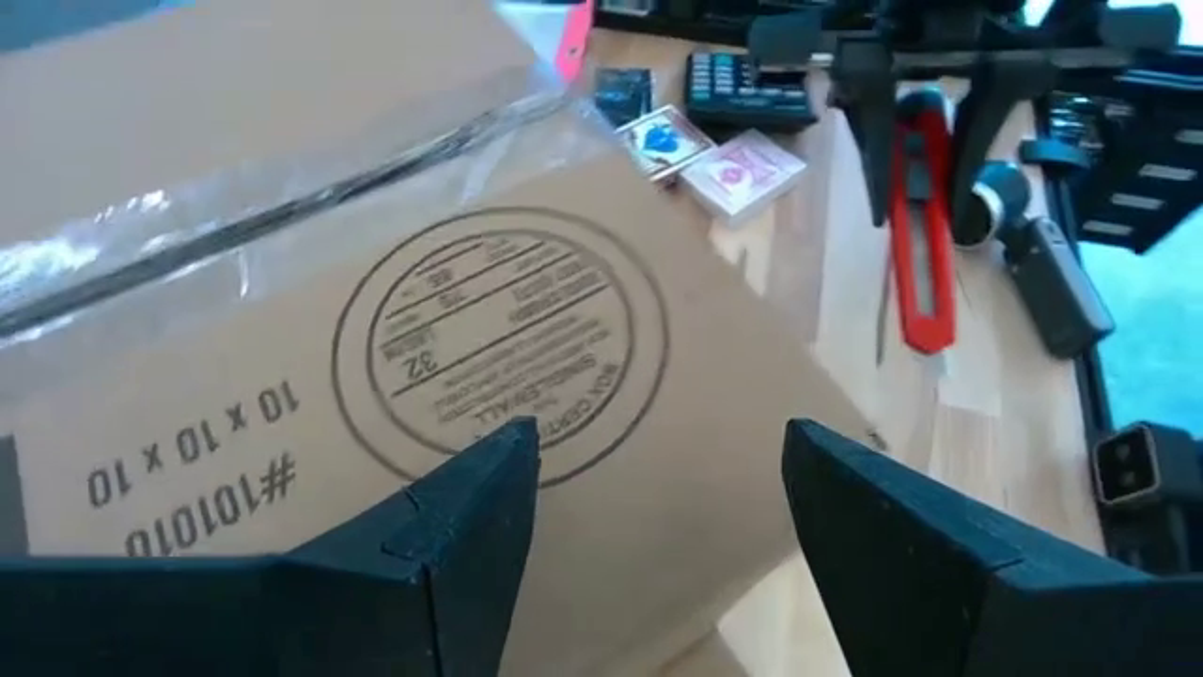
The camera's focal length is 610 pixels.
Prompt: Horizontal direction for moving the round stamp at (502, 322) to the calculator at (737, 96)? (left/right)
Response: right

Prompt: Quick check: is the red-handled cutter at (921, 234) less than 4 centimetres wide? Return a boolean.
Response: true

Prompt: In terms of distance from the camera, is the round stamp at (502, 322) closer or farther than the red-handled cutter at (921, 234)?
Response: closer

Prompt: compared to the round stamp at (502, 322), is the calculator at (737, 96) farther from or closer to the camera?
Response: farther

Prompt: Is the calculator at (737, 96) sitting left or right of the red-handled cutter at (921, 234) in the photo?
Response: left

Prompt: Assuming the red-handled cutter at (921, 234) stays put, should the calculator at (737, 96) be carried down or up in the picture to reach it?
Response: down

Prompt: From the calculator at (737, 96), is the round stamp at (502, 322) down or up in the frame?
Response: down

